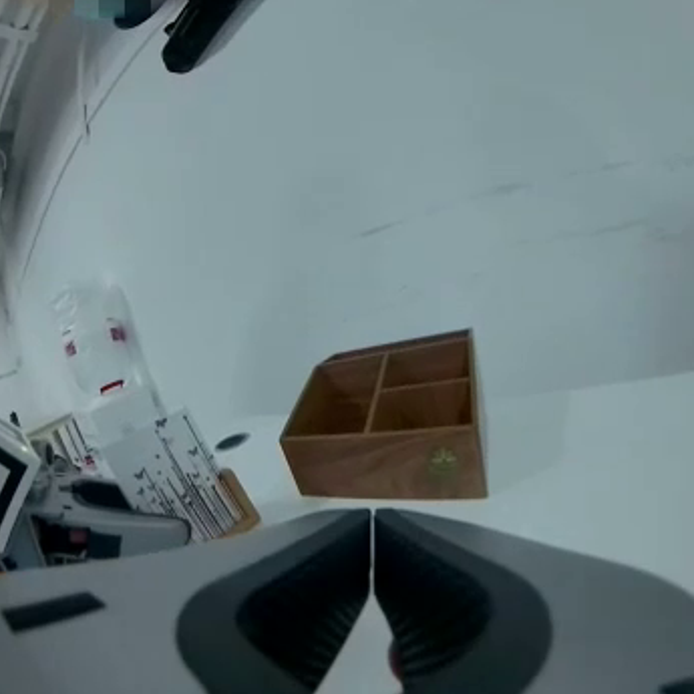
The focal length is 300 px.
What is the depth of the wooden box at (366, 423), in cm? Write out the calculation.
Physical size ≈ 19.3 cm
Opposite edges: (283, 432), (479, 413)
Apparent size = sqrt((479 - 283)^2 + (432 - 413)^2) = 197 px
Distance = focal length * physical size / apparent size = 300 * 19.3 / 197 = 29.4 cm
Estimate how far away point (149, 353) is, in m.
1.029
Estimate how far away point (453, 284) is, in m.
0.546
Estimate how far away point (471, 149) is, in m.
0.460
